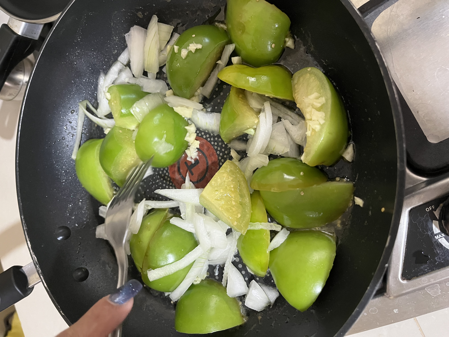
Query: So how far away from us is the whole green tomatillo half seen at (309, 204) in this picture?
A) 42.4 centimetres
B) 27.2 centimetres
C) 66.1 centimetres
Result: B) 27.2 centimetres
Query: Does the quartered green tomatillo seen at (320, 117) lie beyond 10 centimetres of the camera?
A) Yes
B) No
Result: A) Yes
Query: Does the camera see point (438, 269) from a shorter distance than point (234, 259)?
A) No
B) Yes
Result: B) Yes
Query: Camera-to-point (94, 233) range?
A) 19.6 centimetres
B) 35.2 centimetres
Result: B) 35.2 centimetres
